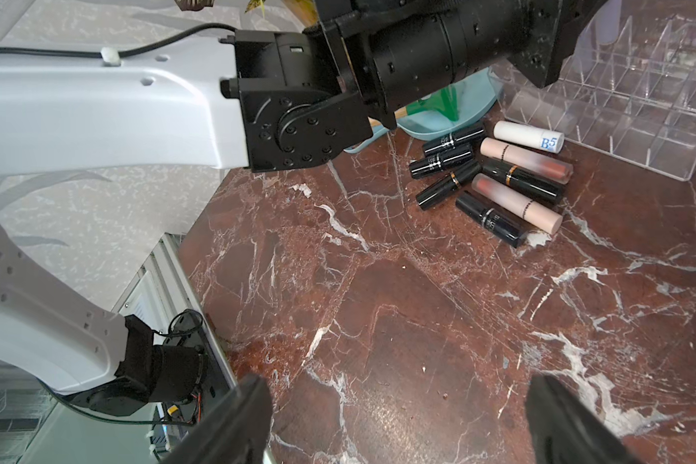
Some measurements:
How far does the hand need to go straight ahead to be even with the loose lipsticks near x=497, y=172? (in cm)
25.8 cm
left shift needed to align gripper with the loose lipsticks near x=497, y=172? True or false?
False
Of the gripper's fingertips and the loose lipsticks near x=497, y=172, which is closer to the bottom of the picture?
The gripper's fingertips
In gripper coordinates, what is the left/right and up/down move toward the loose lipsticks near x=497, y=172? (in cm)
10.0 cm right and 4.8 cm down
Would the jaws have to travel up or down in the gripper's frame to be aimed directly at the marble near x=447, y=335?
Down
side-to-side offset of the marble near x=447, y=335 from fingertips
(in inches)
1.8 in right
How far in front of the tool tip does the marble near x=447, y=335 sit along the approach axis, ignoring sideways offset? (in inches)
6.9 in
